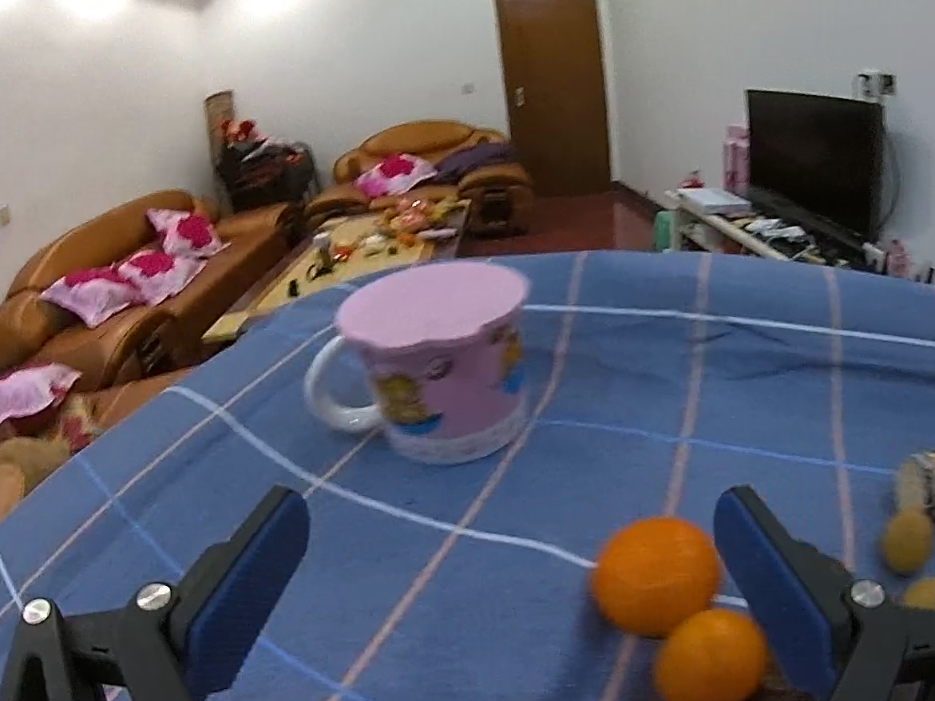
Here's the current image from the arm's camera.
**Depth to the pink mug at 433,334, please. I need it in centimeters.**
21.6 centimeters from the camera.

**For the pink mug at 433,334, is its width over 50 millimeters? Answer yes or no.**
yes

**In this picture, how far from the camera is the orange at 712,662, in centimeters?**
11.4 centimeters from the camera.

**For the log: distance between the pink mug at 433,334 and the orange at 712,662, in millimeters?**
Roughly 171 millimeters in a straight line.

